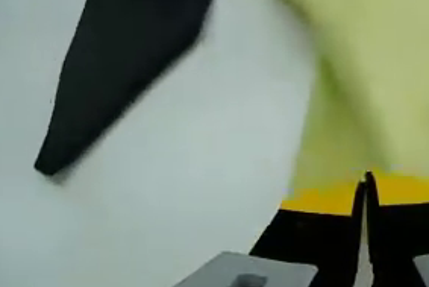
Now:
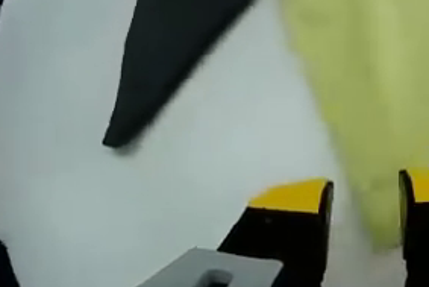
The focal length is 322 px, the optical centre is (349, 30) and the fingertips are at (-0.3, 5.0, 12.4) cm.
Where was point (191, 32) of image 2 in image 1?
[131, 62]
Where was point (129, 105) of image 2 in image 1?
[63, 129]
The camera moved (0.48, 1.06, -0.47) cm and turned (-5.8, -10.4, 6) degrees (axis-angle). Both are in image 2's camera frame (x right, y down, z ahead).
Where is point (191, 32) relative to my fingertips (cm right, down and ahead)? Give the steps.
Match in image 1: (131, 62)
Lens distortion: too large to triangulate
Estimated depth ~ 19.1 cm
Right of the camera ~ -10.2 cm
Down from the camera ~ 0.1 cm
From the fingertips = (right, down, depth) - fingertips = (-10.2, 0.1, 19.1) - (-0.3, 5.0, 12.4) = (-9.9, -4.9, 6.7) cm
Would closing now pinch that exact spot? no
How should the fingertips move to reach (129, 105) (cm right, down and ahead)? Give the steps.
Match in image 1: (63, 129)
Lens distortion: too large to triangulate
Estimated depth ~ 16.5 cm
Right of the camera ~ -13.9 cm
Down from the camera ~ 4.7 cm
From the fingertips = (right, down, depth) - fingertips = (-13.9, 4.7, 16.5) - (-0.3, 5.0, 12.4) = (-13.6, -0.3, 4.1) cm
Would closing now pinch that exact spot? no
